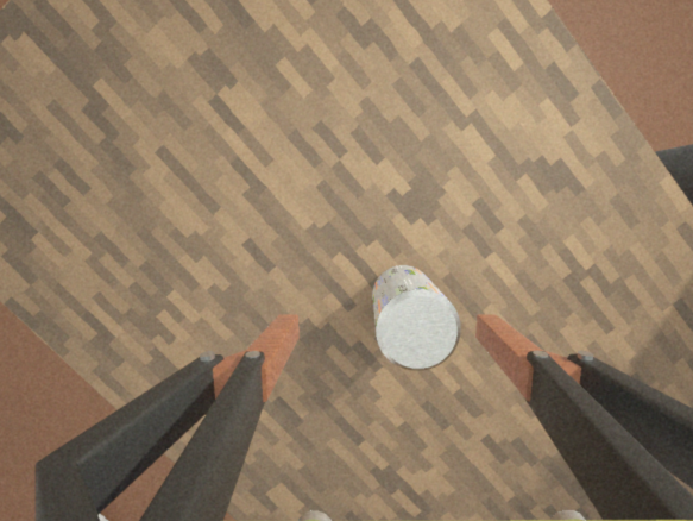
What's the z-distance of the can at (414,319) from the camera? Roughly is fine.
Approximately 10 in.
What's the distance to the spot at (115,272) from the camera position? Roughly is fine.
15 in.
How far away does the spot at (370,330) sit from the point where this was shot? Roughly is fine.
15 in or so.
What's the camera depth reading for the spot at (487,255)? Roughly is fine.
Maybe 14 in.
Range to the spot at (555,206)? Roughly is fine.
14 in or so.
